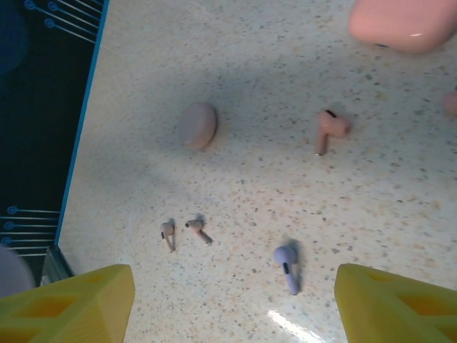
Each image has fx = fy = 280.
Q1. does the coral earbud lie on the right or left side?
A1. right

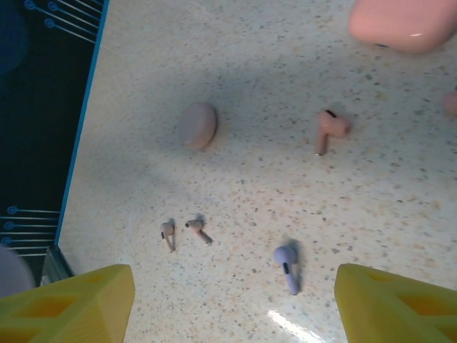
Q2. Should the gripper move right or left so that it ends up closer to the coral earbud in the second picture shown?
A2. right

